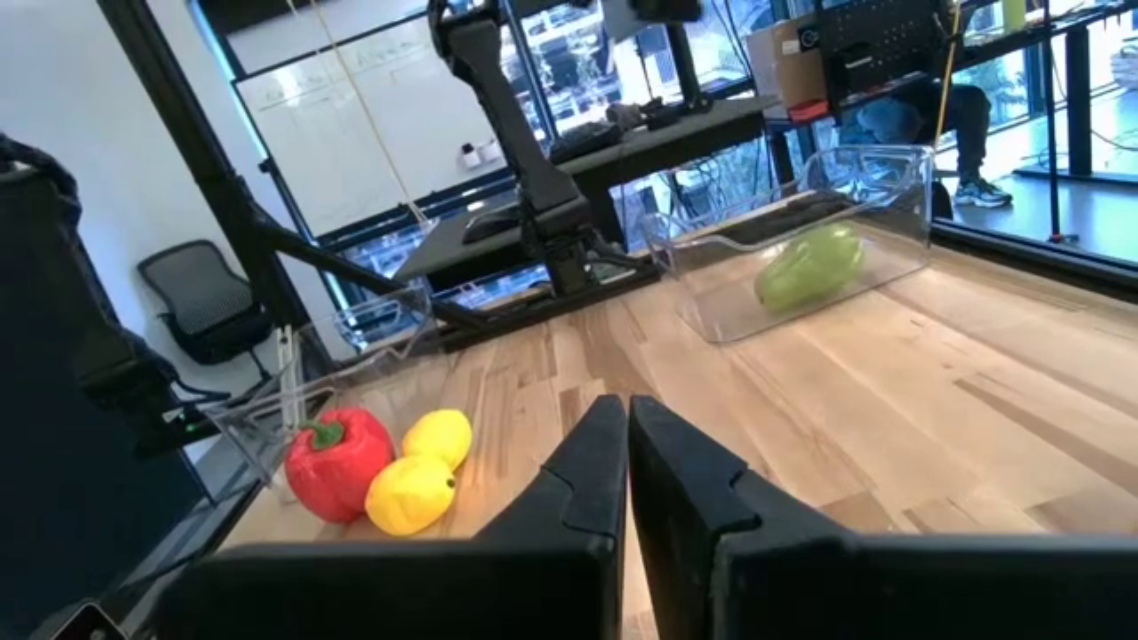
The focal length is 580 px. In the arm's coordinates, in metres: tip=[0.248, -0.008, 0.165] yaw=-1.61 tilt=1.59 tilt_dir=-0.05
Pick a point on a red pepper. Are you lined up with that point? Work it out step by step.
Red pepper: pixel (342, 452)
Going straight down, the gripper lands: below the picture
Error right in the picture ≈ -0.235 m
Error up in the picture ≈ 0.283 m
Picture right, in the arm's axes = (cos(yaw), sin(yaw)) = (cos(-1.61), sin(-1.61)) = (-0.039, -0.999)
Picture up, in the arm's axes = (-sin(yaw), cos(yaw)) = (0.999, -0.039)
Move = error right × picture right + error up × picture up = -0.235 × (-0.039, -0.999) + 0.283 × (0.999, -0.039) = (0.292, 0.224) m
New position = tip + move = (0.248, -0.008) + (0.292, 0.224) = (0.540, 0.216) m
Distance to move = √(0.292² + 0.224²) = 0.368 m
Lined up (within 0.02 m)? 0.368 ≥ 0.02, so no
